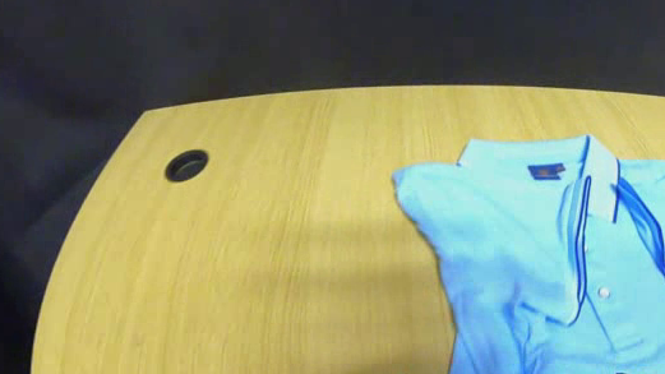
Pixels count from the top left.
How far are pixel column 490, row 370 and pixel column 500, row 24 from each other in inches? 16.0 in
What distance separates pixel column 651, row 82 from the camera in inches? 16.7 in
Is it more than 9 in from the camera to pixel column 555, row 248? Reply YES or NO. YES
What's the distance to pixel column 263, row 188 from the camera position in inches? 16.5 in
